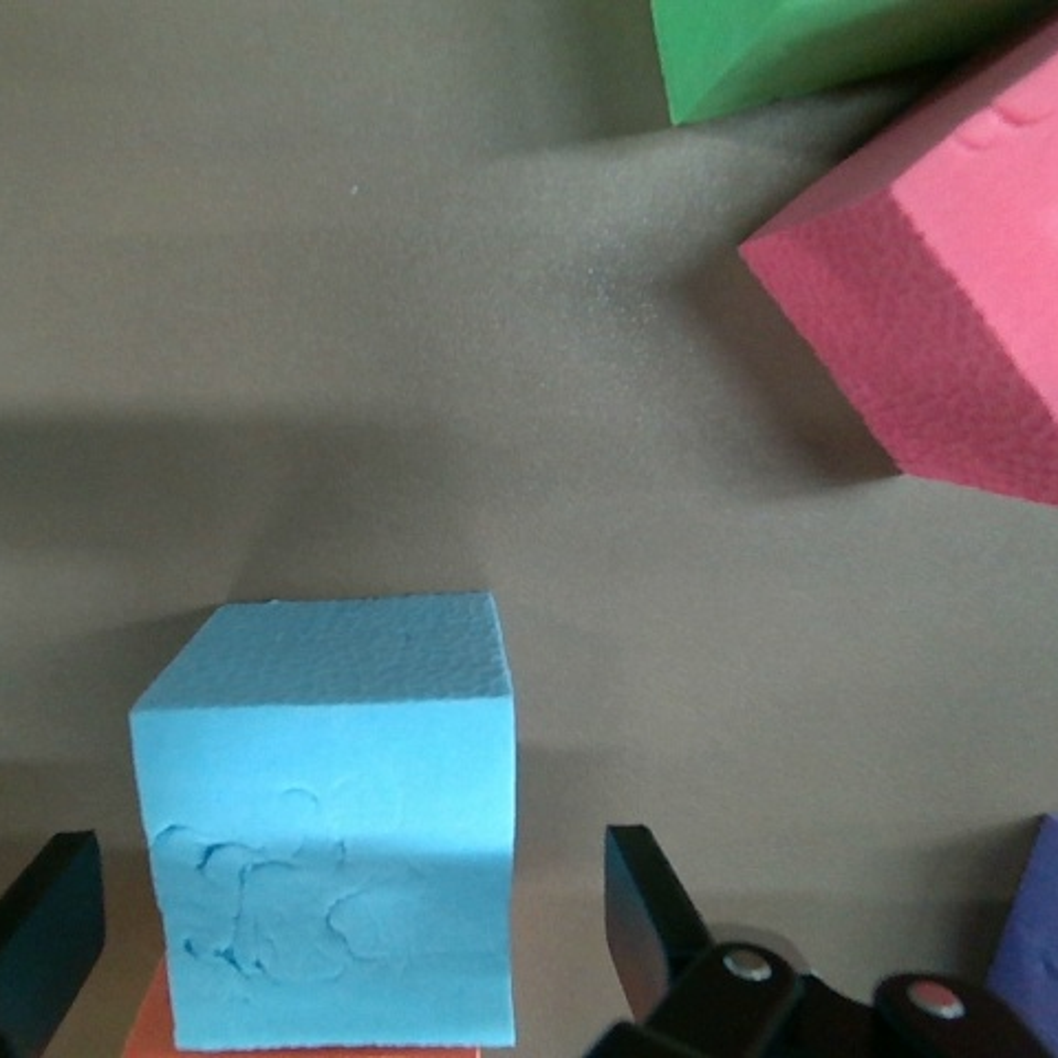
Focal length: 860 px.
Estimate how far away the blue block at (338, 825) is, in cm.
13.3
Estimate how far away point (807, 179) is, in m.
0.168
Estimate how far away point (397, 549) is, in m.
0.185
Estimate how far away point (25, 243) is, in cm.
17.6
